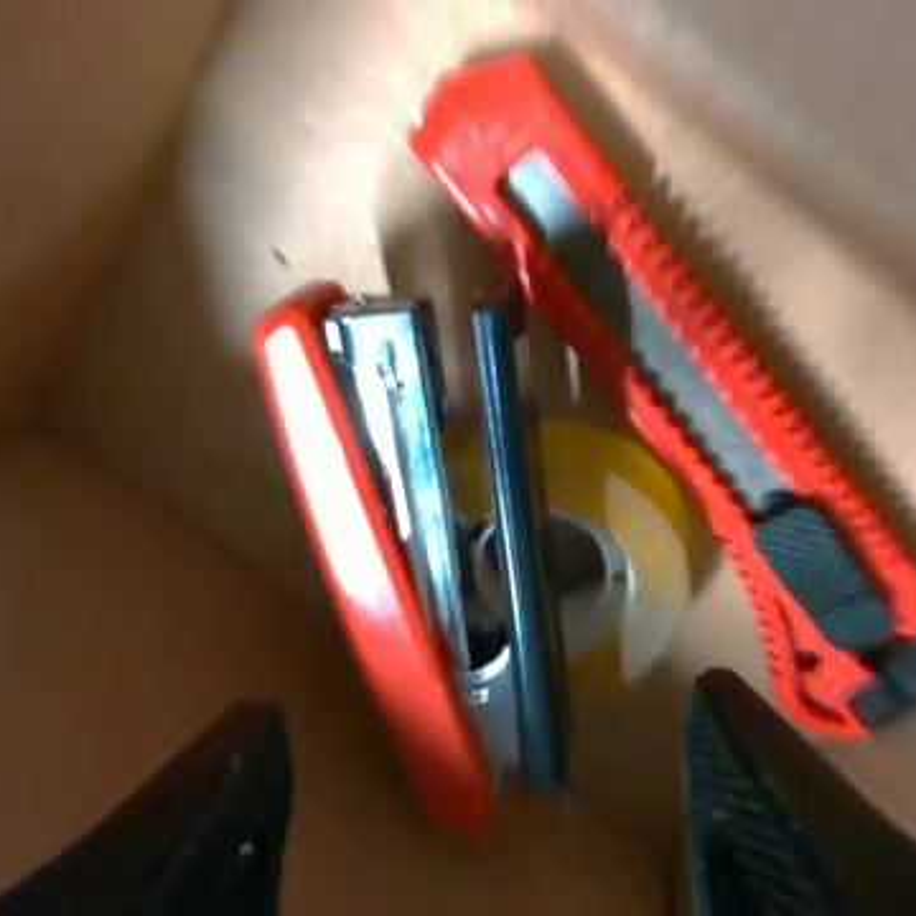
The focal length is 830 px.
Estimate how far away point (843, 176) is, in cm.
13.4
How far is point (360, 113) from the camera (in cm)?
14.5
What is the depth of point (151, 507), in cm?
18.8
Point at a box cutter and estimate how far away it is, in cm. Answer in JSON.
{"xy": [843, 596], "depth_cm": 15.3}
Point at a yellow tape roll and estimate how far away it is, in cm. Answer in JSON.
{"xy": [617, 510], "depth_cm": 15.0}
